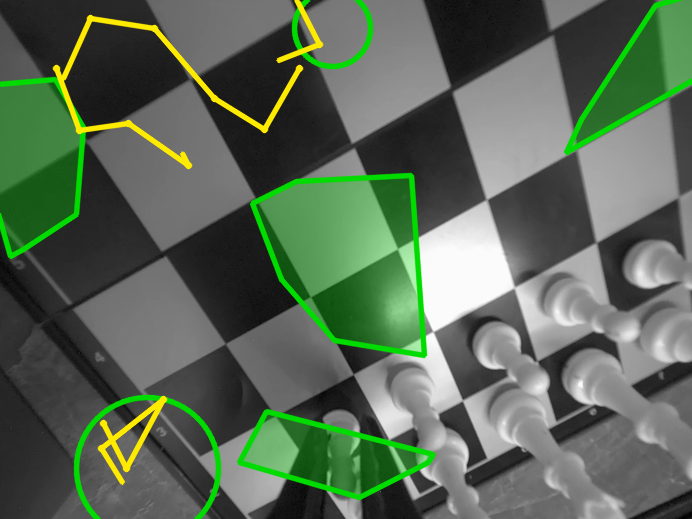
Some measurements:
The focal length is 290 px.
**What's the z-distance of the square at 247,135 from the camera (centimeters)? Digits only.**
8.0

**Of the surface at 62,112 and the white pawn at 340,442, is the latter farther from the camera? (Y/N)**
Y

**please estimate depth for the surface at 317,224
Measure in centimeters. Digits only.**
8.8

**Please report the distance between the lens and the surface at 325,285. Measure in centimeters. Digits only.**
9.3

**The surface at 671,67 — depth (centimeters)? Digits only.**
8.9

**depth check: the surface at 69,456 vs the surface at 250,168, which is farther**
surface at 69,456

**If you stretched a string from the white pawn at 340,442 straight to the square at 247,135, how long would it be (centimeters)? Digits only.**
9.3

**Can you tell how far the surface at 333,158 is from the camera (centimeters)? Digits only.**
8.4

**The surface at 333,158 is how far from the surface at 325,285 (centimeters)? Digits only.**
3.6

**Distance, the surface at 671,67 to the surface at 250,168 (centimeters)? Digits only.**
12.9

